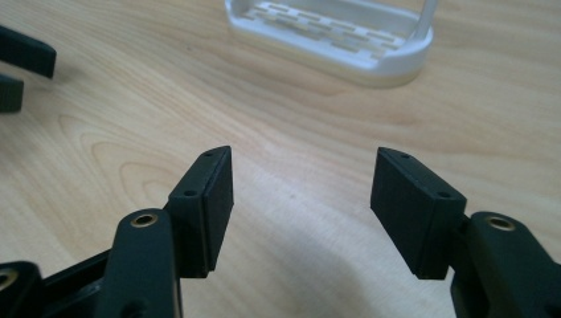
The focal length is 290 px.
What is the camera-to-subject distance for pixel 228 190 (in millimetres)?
94

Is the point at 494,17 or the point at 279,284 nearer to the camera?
the point at 279,284

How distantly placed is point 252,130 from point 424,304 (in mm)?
123

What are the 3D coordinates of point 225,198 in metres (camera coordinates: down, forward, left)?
(0.012, 0.090, 0.017)

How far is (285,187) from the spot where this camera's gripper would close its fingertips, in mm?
38

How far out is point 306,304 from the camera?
115 millimetres

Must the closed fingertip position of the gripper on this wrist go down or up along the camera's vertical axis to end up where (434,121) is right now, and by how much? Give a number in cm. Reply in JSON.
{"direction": "up", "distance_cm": 2.9}

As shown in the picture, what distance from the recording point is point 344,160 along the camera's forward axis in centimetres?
15.8

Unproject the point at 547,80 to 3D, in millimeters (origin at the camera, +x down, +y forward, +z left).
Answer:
(-53, 192, -180)

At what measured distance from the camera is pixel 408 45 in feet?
0.593

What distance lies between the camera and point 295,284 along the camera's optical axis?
120 mm

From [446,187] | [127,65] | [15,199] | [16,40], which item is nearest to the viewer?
[446,187]

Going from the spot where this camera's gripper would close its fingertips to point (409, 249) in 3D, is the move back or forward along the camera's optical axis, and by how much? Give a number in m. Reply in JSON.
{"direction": "back", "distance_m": 0.033}

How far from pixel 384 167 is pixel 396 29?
0.544 feet

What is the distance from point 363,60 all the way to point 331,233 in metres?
0.119

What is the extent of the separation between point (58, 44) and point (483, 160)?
1.131 feet

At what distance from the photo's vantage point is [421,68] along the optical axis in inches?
7.81

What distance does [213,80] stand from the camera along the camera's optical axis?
212 millimetres

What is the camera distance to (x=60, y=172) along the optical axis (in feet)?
0.539

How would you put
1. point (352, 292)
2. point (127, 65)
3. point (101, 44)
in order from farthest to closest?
point (101, 44)
point (127, 65)
point (352, 292)

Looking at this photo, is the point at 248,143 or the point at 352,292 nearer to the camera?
the point at 352,292

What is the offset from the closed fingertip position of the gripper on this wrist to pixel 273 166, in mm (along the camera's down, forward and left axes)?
(-2, 46, 13)

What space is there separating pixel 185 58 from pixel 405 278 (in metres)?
0.215

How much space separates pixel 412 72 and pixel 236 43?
142 mm

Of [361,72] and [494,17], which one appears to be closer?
[361,72]

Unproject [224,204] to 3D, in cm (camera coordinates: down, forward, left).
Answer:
(1.4, 8.8, 1.7)

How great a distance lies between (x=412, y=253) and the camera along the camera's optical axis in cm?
7.8
